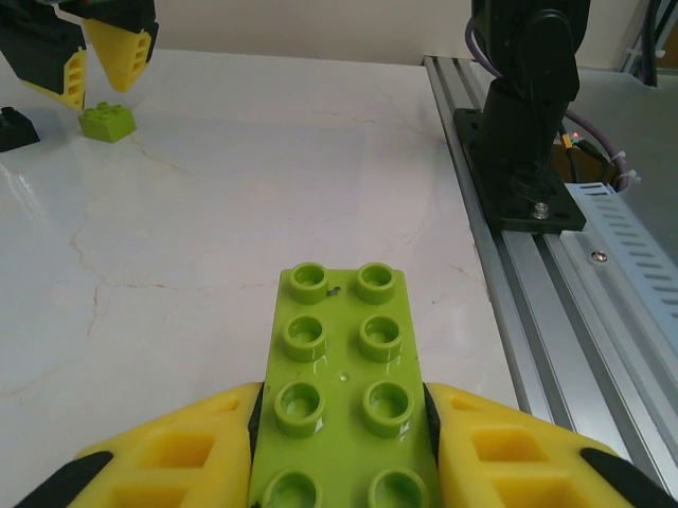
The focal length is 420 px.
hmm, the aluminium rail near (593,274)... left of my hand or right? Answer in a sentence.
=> From the hand's current position, the aluminium rail near (593,274) is to the right.
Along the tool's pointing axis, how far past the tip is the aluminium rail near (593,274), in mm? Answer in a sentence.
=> Counting only the direction the gripper points, the aluminium rail near (593,274) is ahead of the jaw tips by 169 millimetres.
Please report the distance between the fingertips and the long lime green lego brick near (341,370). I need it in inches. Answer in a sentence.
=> Measured at the fingertips, my distance to the long lime green lego brick near (341,370) is 0.6 inches.
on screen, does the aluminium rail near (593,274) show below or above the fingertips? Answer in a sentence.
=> In the 2D image, the aluminium rail near (593,274) is above the fingertips.
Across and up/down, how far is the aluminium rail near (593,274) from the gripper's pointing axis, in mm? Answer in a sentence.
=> To center the aluminium rail near (593,274) on the tool axis, the gripper moves 163 millimetres right and 57 millimetres down.
